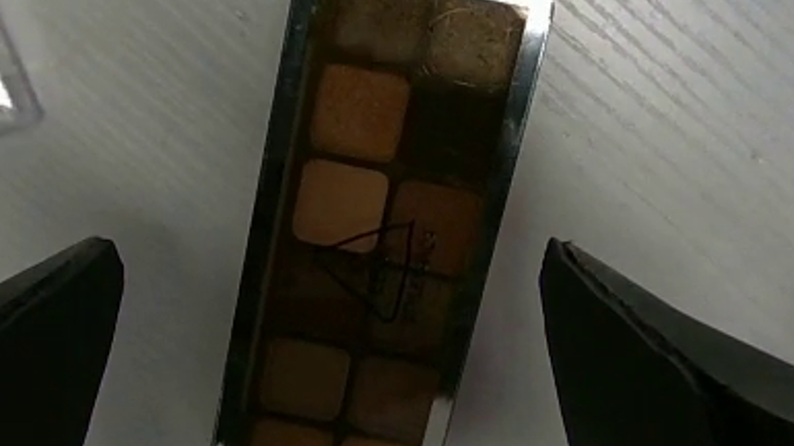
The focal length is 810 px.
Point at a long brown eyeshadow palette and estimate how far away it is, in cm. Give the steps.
Location: (411, 60)
Endpoints: (253, 220), (487, 269)
Size in the image = sqrt((487 - 253)**2 + (269 - 220)**2) = 239 px
True size ~ 5.2 cm
Depth = focal length * true size / size in the image = 810 * 5.2 / 239 = 17.6 cm
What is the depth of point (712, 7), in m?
0.167
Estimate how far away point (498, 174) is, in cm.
17.2
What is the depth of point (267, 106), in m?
0.175
